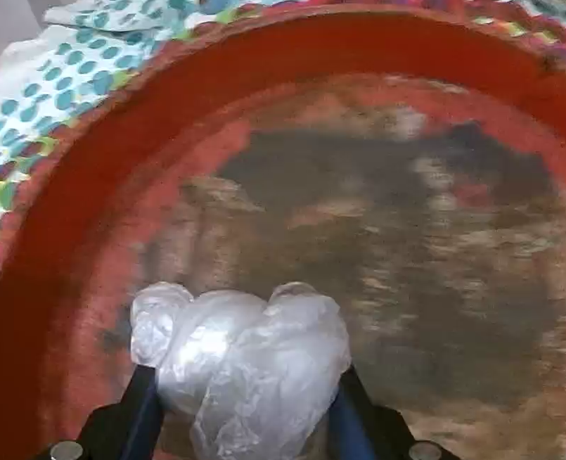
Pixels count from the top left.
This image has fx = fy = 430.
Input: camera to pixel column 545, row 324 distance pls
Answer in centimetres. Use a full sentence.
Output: Pixel column 545, row 324 sits 15.2cm from the camera.
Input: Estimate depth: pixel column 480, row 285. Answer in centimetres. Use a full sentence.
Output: From where the picture was taken, pixel column 480, row 285 is about 16.1cm away.
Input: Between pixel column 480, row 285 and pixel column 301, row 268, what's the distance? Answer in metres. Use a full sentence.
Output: The segment joining pixel column 480, row 285 and pixel column 301, row 268 has a length of 0.074m.
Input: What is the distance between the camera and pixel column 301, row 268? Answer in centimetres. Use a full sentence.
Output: In this image, the depth of pixel column 301, row 268 is roughly 16.6cm.
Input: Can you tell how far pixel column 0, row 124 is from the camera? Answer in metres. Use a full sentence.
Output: Pixel column 0, row 124 sits 0.391m from the camera.
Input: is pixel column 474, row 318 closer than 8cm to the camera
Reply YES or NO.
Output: NO
